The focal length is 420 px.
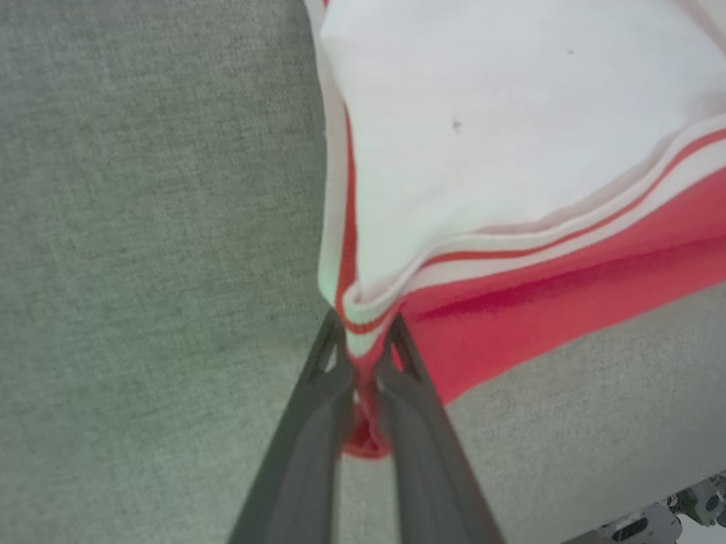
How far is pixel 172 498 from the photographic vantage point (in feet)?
0.467

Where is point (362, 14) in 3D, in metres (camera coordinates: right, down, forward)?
(0.000, -0.060, 0.094)

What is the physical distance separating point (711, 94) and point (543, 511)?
177mm

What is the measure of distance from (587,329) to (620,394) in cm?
5.3

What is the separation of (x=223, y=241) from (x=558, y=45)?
0.108 meters

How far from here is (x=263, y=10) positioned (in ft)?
0.356

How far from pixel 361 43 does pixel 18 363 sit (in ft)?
0.424

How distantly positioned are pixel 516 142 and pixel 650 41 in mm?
52

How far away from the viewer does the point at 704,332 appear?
171 mm

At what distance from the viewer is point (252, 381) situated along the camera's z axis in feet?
0.444

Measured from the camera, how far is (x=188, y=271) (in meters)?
0.122

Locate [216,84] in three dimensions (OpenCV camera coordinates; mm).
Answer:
(-40, -51, 111)

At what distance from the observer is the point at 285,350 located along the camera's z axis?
0.135m

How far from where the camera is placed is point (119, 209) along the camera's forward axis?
11.4cm

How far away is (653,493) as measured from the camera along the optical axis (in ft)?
0.663

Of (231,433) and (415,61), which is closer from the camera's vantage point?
(415,61)

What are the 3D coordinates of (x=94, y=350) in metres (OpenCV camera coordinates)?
(-0.078, 0.023, 0.123)

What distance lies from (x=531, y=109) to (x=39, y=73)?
13.0cm

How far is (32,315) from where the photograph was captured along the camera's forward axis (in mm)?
117
